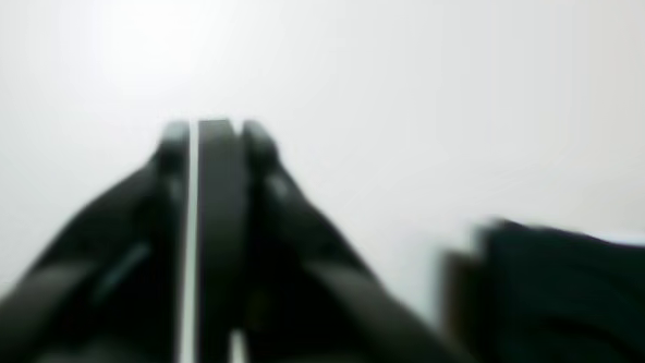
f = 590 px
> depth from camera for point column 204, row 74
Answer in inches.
Roughly 8.2 inches from the viewpoint.
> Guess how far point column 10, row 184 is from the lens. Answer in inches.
Point column 10, row 184 sits about 6.6 inches away.
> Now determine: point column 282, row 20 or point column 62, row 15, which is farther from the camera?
Farther: point column 282, row 20
